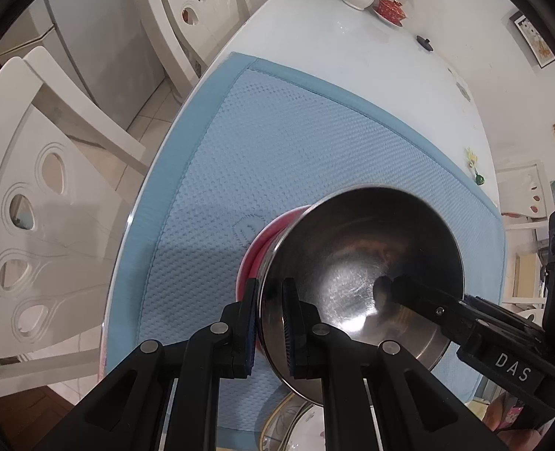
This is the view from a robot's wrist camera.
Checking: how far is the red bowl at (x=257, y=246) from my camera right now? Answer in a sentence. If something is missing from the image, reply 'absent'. The scene depth at the red bowl at (x=257, y=246) is 5.9 inches.
